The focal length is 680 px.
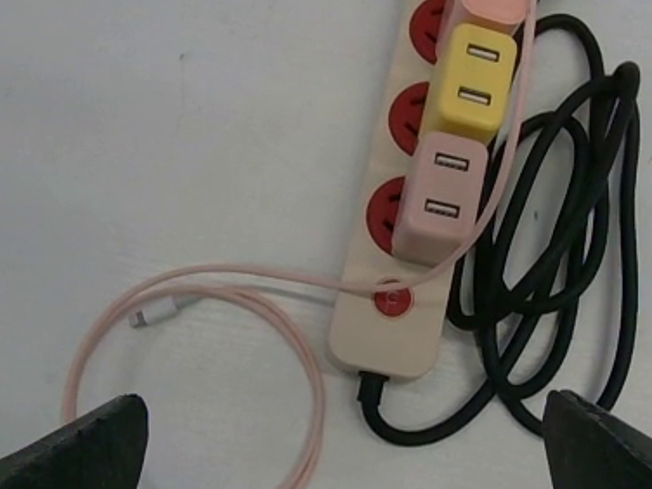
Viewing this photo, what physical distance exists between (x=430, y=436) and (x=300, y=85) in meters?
0.173

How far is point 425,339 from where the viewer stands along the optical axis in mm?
272

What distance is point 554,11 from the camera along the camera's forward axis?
1.118 feet

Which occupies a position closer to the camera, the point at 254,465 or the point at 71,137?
the point at 254,465

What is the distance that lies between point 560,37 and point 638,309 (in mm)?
141

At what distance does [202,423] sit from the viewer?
29.1 centimetres

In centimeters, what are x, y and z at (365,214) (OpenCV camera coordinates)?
(1.7, -1.2, 28.5)

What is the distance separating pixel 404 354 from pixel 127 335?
122 mm

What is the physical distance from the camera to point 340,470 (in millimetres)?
286

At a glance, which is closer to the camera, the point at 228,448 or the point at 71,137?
the point at 228,448

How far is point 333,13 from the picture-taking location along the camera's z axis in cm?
33.9

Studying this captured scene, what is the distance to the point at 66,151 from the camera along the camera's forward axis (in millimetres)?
321

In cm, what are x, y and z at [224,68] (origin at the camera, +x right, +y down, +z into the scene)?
(-4.7, -8.3, 33.1)

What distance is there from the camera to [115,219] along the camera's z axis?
0.313m

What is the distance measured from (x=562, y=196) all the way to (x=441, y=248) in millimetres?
104

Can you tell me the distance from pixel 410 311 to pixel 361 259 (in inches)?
1.15

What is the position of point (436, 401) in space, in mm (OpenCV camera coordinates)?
(49, 69, 292)

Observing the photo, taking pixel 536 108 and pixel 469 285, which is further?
pixel 536 108

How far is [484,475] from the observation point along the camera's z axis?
0.934 ft

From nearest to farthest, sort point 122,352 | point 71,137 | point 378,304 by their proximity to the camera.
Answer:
point 378,304
point 122,352
point 71,137

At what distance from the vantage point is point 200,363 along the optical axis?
0.297 metres

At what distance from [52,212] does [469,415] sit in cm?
20.5

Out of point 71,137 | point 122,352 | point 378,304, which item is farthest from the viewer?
point 71,137
